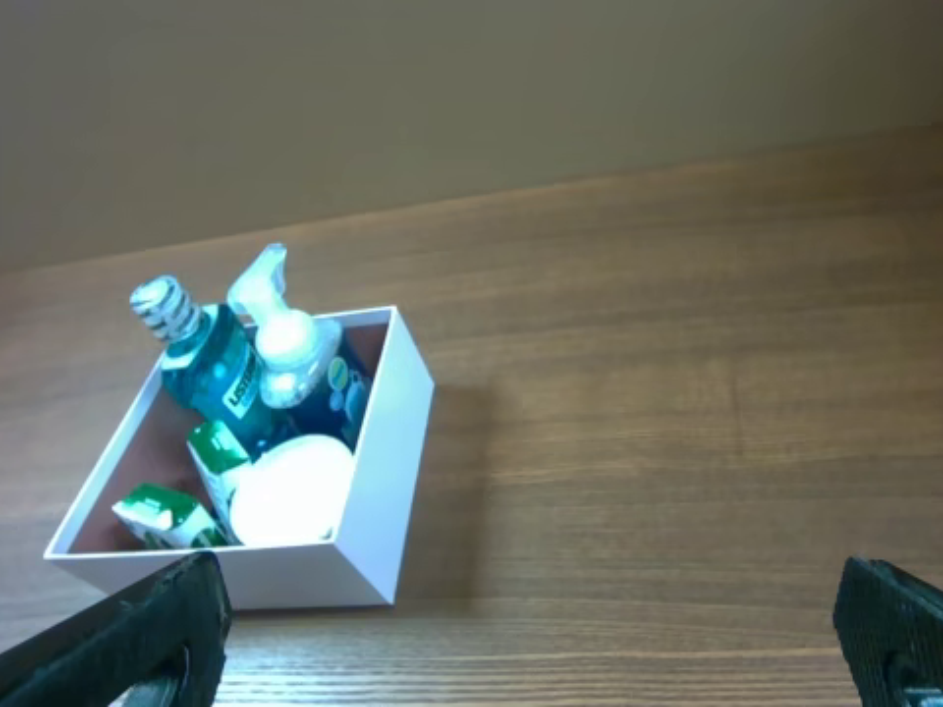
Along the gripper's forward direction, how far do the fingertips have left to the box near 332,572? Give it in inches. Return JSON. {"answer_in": 8.5}
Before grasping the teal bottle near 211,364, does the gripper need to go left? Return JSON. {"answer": true}
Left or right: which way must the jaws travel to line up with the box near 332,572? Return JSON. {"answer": "left"}
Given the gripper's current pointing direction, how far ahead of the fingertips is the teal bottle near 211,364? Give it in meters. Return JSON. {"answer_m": 0.306}
